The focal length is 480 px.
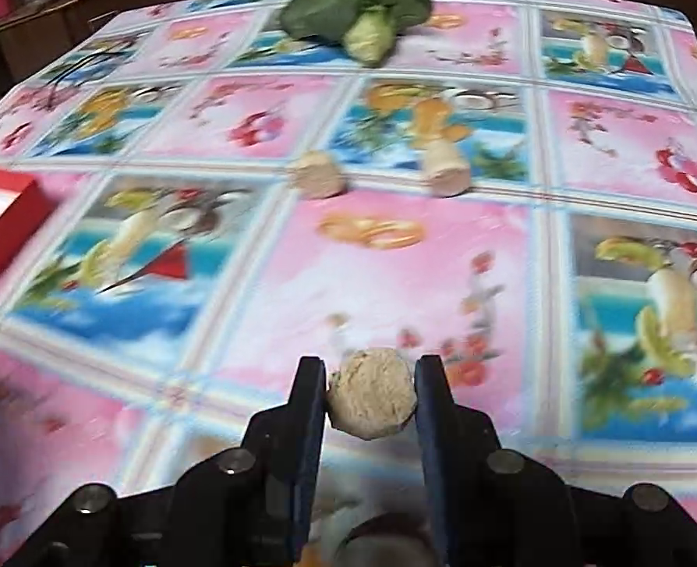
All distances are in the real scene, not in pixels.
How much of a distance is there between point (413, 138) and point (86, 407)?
24.0 cm

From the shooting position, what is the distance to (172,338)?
206 millimetres

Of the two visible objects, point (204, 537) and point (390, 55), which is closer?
point (204, 537)

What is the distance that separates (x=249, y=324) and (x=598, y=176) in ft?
0.695

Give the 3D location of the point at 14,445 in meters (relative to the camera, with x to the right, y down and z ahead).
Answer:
(-0.152, 0.076, 0.170)

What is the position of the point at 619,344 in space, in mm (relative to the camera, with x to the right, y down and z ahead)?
(113, 27, 178)

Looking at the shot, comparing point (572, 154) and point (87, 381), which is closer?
point (87, 381)

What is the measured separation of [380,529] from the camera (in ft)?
0.473

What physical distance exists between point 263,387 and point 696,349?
0.612 feet

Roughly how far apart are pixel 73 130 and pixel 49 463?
31.7cm

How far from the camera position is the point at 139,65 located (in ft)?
1.484

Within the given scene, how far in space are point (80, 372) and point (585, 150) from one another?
12.21 inches

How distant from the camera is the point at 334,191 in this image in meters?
0.254

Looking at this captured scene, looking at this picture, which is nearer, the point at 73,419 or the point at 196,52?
the point at 73,419

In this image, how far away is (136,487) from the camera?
15.9 cm

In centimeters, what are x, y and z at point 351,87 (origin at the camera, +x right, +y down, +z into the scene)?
(0.1, -15.1, 34.9)

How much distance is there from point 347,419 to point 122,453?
109 mm

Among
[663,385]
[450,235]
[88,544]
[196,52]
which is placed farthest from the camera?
[196,52]

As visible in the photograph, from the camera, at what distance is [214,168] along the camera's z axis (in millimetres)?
291

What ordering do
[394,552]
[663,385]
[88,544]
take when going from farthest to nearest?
[663,385] → [394,552] → [88,544]

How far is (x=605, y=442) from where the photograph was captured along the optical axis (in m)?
0.152

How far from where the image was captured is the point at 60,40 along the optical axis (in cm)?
121.1

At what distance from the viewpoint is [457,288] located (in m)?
0.208
